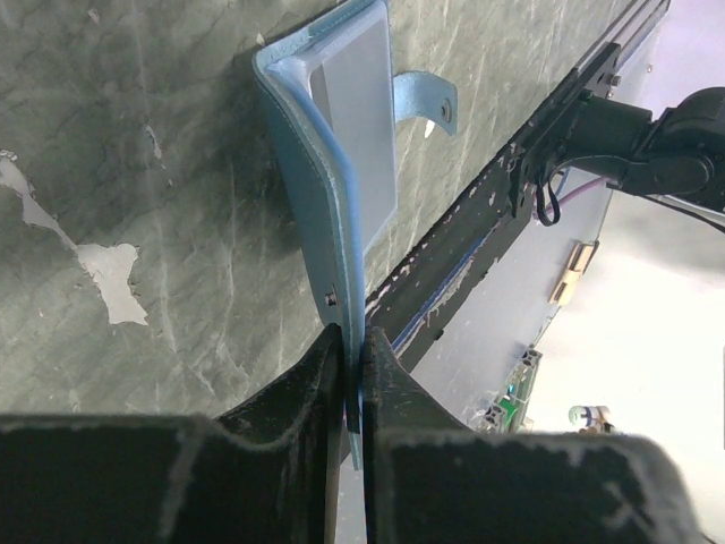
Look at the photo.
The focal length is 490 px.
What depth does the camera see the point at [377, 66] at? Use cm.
18.9 centimetres
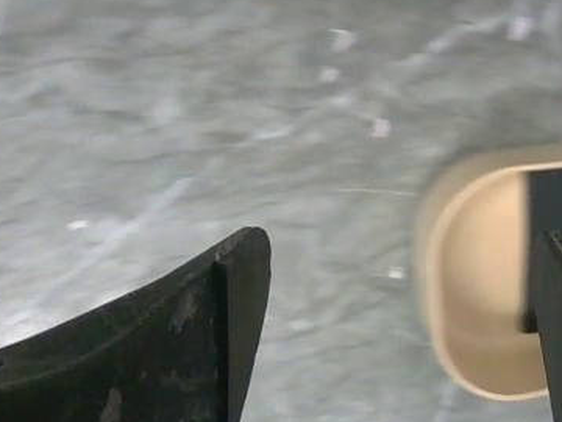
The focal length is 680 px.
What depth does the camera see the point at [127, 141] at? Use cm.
28.9 centimetres
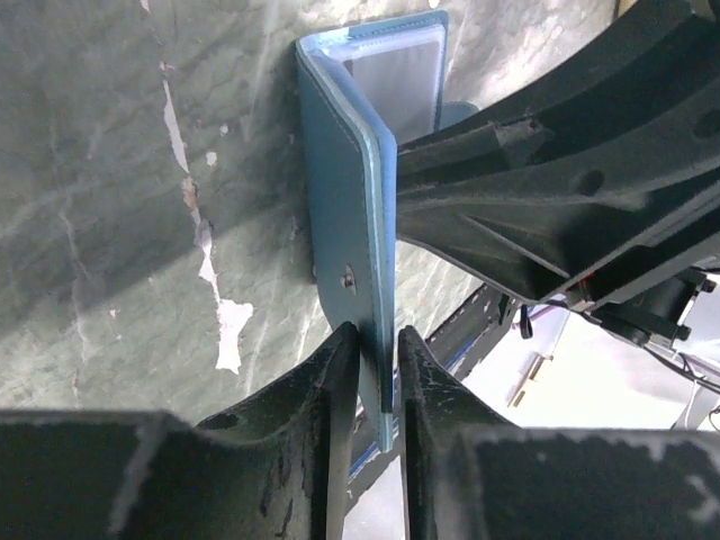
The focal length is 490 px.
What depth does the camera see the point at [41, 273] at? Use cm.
12.3 centimetres
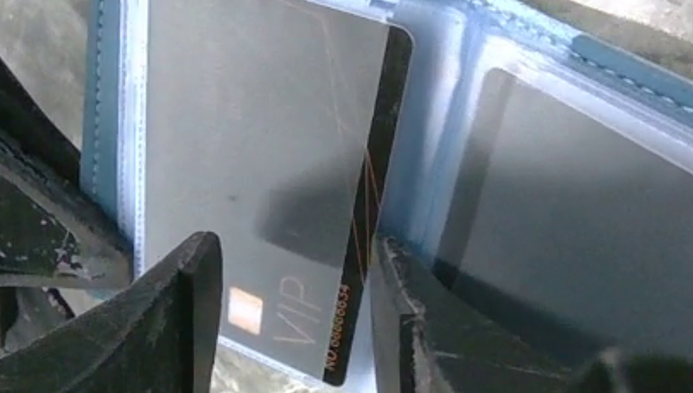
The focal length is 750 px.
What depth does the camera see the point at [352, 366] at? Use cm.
16.4 centimetres
